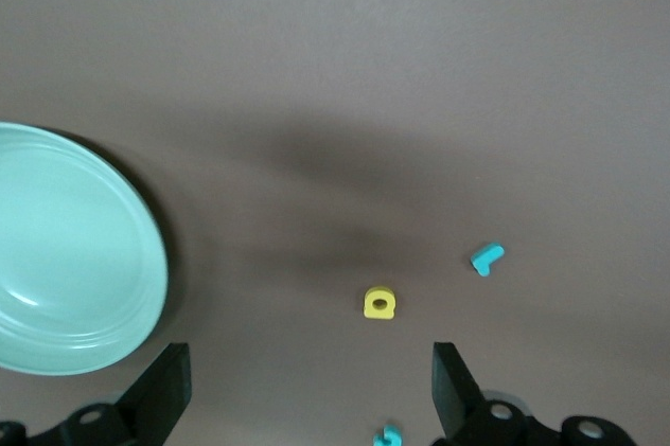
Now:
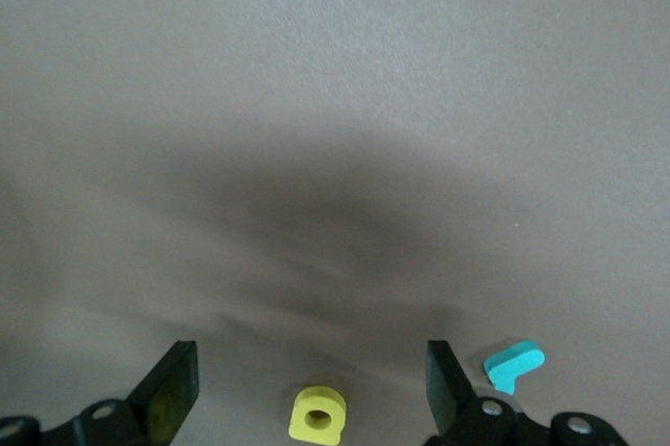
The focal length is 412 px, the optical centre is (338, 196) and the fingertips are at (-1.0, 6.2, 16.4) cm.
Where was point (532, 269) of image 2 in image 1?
[489, 200]
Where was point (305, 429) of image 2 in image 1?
[373, 311]
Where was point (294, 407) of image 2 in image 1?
[365, 299]
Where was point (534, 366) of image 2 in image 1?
[499, 255]
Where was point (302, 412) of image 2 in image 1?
[370, 301]
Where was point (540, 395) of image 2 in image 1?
[505, 274]
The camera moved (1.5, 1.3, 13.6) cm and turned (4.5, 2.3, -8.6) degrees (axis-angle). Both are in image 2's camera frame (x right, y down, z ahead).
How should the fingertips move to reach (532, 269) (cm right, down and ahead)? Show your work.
Same point in image 1: (489, 200)
Lens distortion: small
With the camera's turn undone = (489, 200) rotated by (-4.5, -2.3, 8.6) degrees = (467, 253)
Shift in x = 467 − 532 = -65 px
Pixels from centre = 467 − 338 = 129 px
Depth = (focal length × move right − pixels from centre × move ahead) ÷ shift = (412 × 1.5 − 129 × 13.6) ÷ (-65) = (618 − 1754.4) ÷ (-65) = -1136.4 ÷ (-65) = 17.5 cm
Right of the camera = (x − centre x) × depth ÷ focal length = (532 − 338) × 17.5 ÷ 412 = 8.2 cm
Down from the camera = (y − centre y) × depth ÷ focal length = (269 − 196) × 17.5 ÷ 412 = 3.1 cm
Offset = (right, down, depth) − fingertips = (8.2, 3.1, 17.5) − (-1.0, 6.2, 16.4) = (9.2, -3.1, 1.1) cm
If I closed now, would that point be between the fingertips? no
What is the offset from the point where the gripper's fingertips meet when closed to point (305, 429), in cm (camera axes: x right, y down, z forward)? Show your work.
Same point in image 1: (373, 311)
Lens distortion: small
With the camera's turn undone = (373, 311) rotated by (-4.5, -2.3, 8.6) degrees = (337, 349)
Shift in y = 349 − 429 = -80 px
Pixels from centre = 349 − 196 = 153 px
Depth = (focal length × move down − pixels from centre × move ahead) ÷ shift = (412 × 1.3 − 153 × 13.6) ÷ (-80) = (535.6 − 2080.8) ÷ (-80) = -1545.2 ÷ (-80) = 19.3 cm
Right of the camera = (x − centre x) × depth ÷ focal length = (305 − 338) × 19.3 ÷ 412 = -1.5 cm
Down from the camera = (y − centre y) × depth ÷ focal length = (429 − 196) × 19.3 ÷ 412 = 10.9 cm
Offset = (right, down, depth) − fingertips = (-1.5, 10.9, 19.3) − (-1.0, 6.2, 16.4) = (-0.5, 4.7, 2.9) cm
If I closed now, would that point be between the fingertips? no
